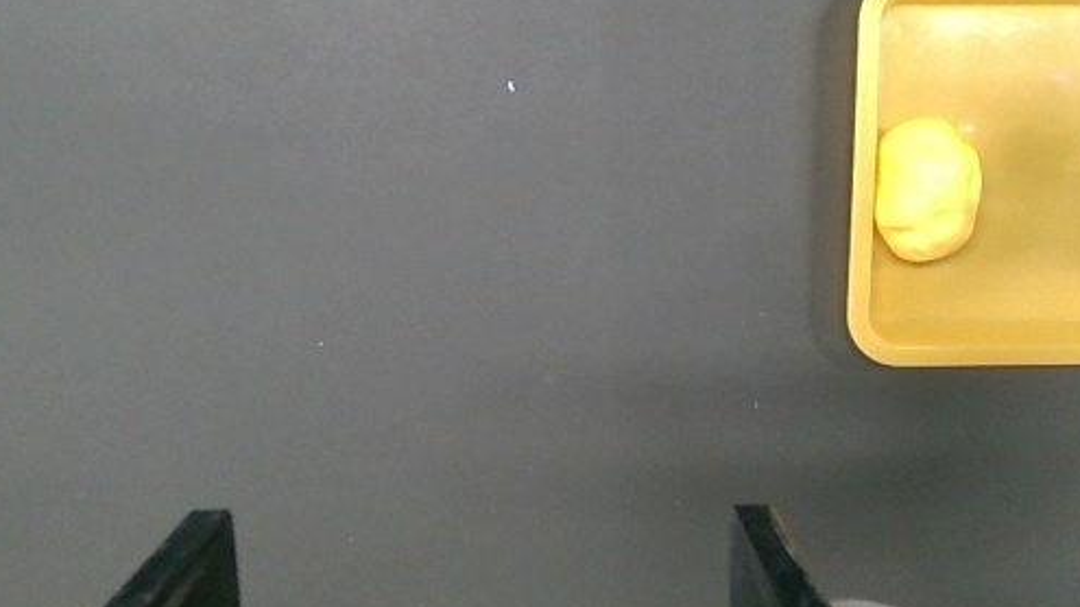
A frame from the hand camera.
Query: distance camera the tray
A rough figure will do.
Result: about 58 centimetres
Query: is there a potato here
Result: yes
